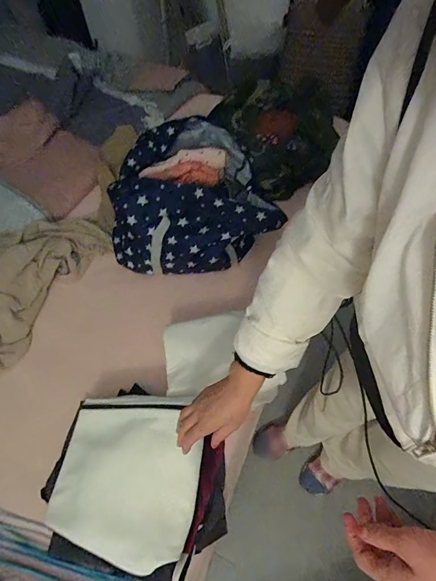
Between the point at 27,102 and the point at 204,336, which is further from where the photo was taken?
the point at 27,102

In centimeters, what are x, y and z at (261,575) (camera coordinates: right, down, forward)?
(15.0, 98.4, 115.0)

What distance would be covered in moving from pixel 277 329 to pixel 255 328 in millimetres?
30

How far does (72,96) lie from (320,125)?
87.7 cm

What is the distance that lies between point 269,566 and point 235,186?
1285 millimetres

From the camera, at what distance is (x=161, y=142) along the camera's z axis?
0.872 m

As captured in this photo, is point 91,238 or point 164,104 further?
point 164,104

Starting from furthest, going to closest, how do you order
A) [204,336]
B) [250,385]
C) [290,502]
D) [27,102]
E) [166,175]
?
[290,502]
[27,102]
[166,175]
[204,336]
[250,385]

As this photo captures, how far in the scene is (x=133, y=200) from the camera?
759 mm

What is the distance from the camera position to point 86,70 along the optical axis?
46.18 inches

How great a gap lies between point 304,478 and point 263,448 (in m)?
0.146

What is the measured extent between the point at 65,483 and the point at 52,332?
367mm

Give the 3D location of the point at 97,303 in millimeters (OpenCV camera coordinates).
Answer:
(-321, 36, 887)

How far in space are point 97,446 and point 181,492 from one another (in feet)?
0.582

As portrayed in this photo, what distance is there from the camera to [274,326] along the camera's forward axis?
0.433 m

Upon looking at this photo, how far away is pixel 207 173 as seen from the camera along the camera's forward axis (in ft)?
2.796

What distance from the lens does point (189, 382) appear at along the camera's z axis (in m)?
0.685

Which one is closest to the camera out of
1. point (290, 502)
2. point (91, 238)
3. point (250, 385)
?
point (250, 385)

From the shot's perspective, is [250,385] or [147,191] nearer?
[250,385]

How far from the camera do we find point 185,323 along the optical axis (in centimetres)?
74.4

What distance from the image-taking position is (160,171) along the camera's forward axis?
2.723 ft

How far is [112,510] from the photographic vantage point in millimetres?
558

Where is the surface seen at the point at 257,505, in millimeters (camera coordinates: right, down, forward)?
(148, 808, 1252)
